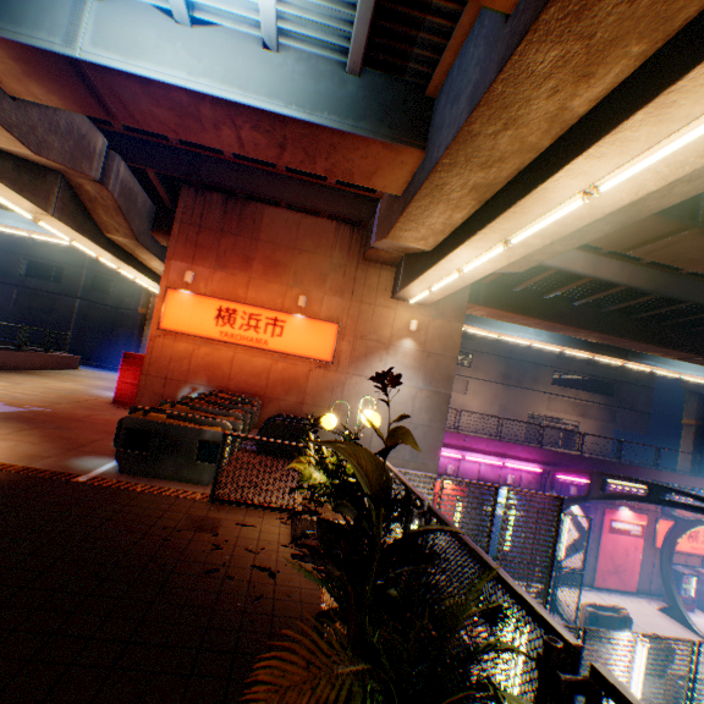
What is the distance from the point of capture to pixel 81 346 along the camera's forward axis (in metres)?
37.9

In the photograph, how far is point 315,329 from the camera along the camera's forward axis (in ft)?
51.1

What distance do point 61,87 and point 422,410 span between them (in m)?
14.6

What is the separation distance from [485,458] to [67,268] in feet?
133

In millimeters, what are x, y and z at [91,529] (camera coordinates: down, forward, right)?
(2260, 4862, -3315)

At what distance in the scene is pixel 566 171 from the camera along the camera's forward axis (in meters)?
6.03

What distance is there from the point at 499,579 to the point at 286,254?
14484 millimetres

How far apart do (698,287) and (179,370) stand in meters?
23.4

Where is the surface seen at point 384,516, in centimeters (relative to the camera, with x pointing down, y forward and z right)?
(121, 286, 24)

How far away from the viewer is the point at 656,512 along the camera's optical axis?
881 inches

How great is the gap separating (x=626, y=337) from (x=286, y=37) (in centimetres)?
2210

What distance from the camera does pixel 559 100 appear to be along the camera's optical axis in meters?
5.53

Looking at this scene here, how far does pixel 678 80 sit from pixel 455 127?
10.4 feet

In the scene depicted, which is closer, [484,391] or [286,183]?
[286,183]

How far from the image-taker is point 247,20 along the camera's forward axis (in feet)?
26.4

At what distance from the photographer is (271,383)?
1539 centimetres

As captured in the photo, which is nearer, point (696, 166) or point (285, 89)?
point (696, 166)

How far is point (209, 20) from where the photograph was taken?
26.5ft

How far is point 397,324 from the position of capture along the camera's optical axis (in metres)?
16.3

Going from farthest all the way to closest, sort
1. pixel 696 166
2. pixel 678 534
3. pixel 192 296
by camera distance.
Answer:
pixel 678 534 → pixel 192 296 → pixel 696 166

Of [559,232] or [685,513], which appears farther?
[685,513]

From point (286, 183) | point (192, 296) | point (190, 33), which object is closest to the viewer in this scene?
point (190, 33)

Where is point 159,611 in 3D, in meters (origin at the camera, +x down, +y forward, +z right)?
(2.44, 3.59, -1.81)
